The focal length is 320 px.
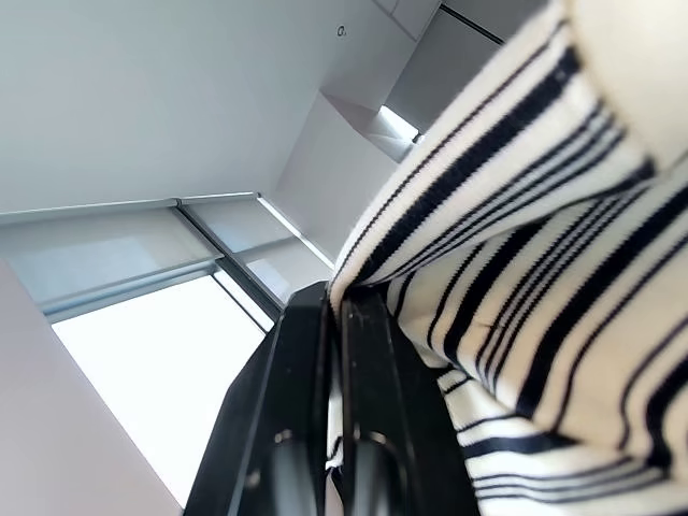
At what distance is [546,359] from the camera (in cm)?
7.9

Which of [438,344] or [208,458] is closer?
[208,458]

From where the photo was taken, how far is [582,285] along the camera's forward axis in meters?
0.075

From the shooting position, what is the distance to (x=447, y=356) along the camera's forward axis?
91 mm

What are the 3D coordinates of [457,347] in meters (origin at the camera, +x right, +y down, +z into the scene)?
(0.031, 0.020, 0.090)

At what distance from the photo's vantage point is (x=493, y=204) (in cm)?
6.6

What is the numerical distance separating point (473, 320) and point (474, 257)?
0.056 feet

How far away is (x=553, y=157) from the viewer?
62 mm

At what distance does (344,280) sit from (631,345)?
0.217ft

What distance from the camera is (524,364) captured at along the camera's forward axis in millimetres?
81

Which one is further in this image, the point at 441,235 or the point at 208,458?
the point at 441,235

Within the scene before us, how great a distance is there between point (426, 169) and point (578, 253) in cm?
4.2

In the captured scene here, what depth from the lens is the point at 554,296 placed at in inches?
3.07

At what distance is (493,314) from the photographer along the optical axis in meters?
0.084

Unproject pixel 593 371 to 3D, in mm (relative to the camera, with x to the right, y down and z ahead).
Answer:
(58, 22, 76)

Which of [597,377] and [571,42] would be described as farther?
[597,377]

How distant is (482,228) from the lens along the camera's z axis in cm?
7.2

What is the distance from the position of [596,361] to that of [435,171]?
5.8 centimetres

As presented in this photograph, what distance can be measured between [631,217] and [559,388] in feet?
0.137

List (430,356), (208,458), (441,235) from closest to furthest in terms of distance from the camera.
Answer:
1. (208,458)
2. (441,235)
3. (430,356)

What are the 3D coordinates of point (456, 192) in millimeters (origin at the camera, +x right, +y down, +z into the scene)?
(22, -16, 65)

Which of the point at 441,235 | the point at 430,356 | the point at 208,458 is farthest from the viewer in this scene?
the point at 430,356
